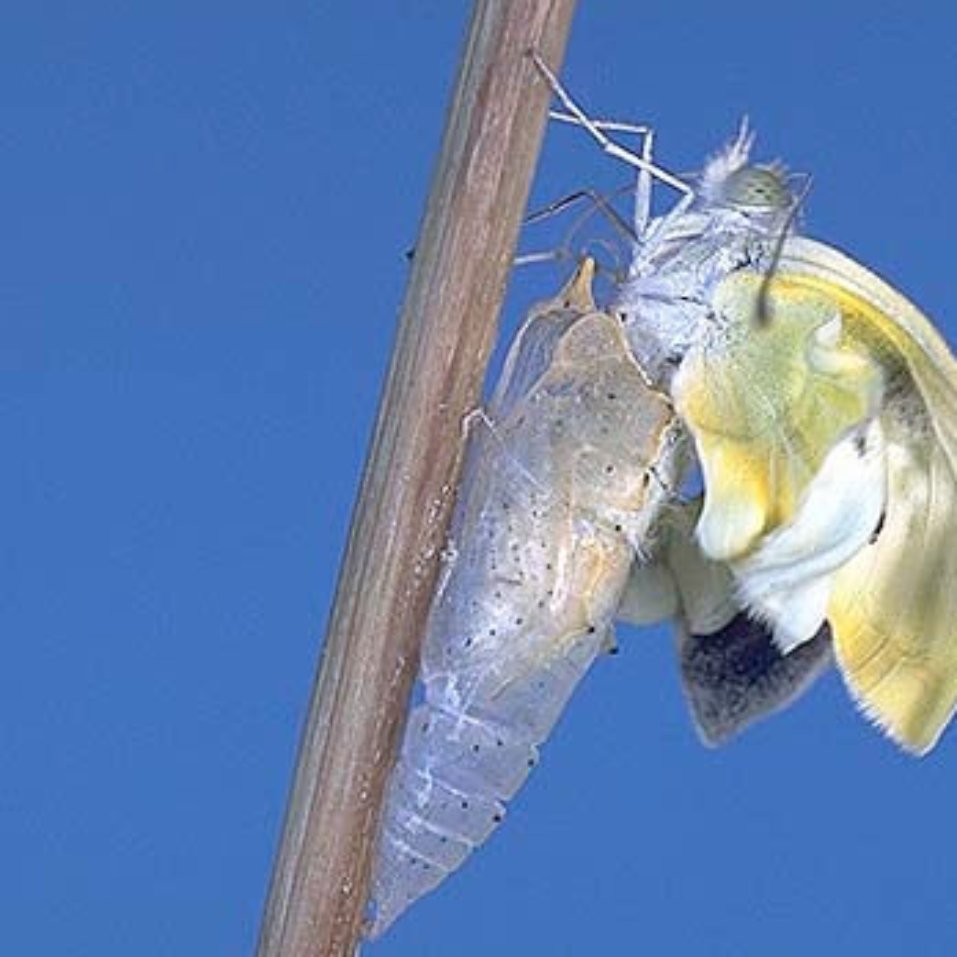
The camera is separated from the empty chrysalis shell located at (521, 581) by 10 centimetres.
Measured in 3D, the distance from point (862, 675) to the empty chrysalis shell located at (521, 581) is 1 centimetre.
Point (416, 435) appears at a camera distance of 9 centimetres.
The range from the camera to point (862, 675) is 10 centimetres.
The depth of point (823, 482) is 10 centimetres.
From the viewpoint of this photo, point (471, 364) is 9 centimetres away.
